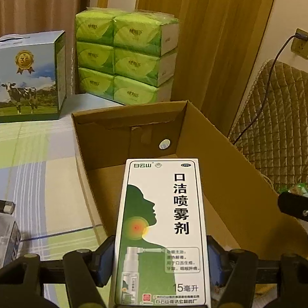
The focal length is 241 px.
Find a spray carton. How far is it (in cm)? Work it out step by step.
Location: (163, 232)
Edges: (116, 230), (206, 234)
Size in the image = √((206 − 116)² + (234 − 230)²) = 90 px
Real size ≈ 5.3 cm
Distance = focal length × real size / size in the image = 241 × 5.3 / 90 = 14.2 cm
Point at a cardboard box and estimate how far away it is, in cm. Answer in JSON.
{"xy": [232, 157], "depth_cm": 34.7}
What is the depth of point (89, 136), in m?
0.383
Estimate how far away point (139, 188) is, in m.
0.161
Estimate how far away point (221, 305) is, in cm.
6.2
